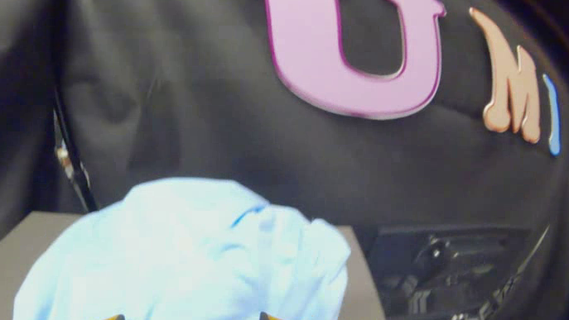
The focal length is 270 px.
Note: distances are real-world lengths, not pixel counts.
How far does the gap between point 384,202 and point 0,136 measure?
23.48 inches

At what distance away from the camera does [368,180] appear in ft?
1.523

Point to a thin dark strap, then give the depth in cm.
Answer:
[73,163], 33.0 cm

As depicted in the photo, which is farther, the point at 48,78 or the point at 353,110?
the point at 353,110

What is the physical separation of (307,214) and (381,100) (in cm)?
26.6

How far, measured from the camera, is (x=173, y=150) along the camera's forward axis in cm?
40.3

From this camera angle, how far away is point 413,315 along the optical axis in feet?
1.120

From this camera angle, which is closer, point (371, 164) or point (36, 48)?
point (36, 48)

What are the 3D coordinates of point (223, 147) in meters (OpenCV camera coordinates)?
(-0.097, -0.024, 0.428)

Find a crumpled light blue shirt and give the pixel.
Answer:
(192, 254)

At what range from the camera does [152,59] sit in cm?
33.7

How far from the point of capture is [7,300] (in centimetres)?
10.1

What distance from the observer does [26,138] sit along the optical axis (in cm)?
22.4

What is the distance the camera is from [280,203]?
480 millimetres

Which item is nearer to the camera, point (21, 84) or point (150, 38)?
point (21, 84)

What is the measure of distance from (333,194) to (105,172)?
0.388 m

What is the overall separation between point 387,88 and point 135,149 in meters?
0.406

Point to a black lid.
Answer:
(449, 263)

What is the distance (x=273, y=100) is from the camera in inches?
16.00

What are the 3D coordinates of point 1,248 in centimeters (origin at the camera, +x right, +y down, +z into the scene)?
(-30.2, 9.5, 15.6)
